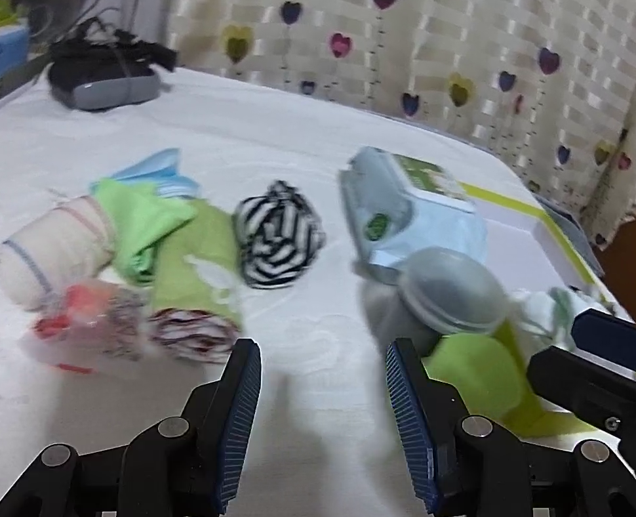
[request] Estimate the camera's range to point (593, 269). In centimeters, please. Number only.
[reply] 69.9
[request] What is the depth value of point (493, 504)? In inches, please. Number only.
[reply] 2.2
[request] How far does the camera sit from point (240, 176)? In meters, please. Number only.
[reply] 0.371
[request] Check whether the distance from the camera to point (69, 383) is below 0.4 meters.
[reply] Yes
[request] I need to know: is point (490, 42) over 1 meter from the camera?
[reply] No
